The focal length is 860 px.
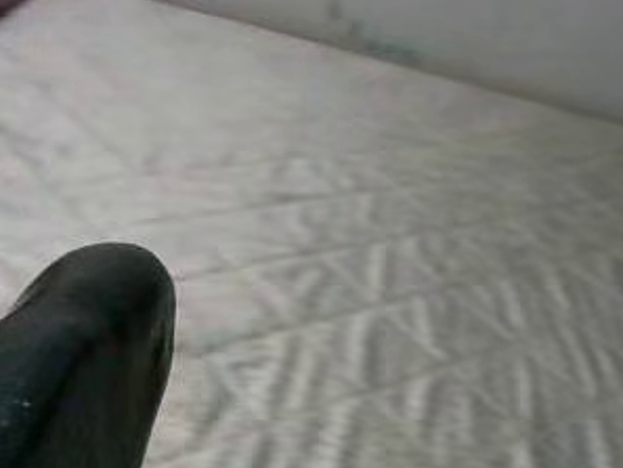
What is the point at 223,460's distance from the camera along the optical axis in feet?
1.95

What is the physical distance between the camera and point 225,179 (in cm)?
94.7

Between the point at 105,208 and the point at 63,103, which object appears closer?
the point at 105,208

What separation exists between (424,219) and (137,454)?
880 mm

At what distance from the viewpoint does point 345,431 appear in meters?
0.64

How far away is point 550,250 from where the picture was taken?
3.150 feet

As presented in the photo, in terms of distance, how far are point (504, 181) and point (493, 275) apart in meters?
0.25

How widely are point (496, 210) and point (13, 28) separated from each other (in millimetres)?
695

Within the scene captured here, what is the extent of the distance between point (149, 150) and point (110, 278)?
898mm

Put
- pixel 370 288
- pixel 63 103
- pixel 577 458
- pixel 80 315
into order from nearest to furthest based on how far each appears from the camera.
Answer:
pixel 80 315
pixel 577 458
pixel 370 288
pixel 63 103

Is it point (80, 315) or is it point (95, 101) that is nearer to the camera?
point (80, 315)

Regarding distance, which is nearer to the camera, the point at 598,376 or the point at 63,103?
the point at 598,376

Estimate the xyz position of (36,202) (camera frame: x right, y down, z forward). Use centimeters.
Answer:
(-26.0, -3.0, 83.9)

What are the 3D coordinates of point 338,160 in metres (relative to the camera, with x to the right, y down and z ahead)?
(0.034, -0.090, 1.047)

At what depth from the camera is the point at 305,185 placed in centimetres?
97.4

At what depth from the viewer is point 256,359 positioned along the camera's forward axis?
2.285 feet

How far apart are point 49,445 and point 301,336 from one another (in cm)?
66.8

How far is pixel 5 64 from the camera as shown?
43.01 inches

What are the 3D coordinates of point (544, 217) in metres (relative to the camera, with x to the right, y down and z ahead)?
(0.288, -0.021, 1.034)

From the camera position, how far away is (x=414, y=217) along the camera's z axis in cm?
96.3

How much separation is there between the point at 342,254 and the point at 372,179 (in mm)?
186

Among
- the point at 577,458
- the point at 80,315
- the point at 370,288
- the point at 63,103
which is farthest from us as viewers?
the point at 63,103

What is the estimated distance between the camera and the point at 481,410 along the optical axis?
0.69m
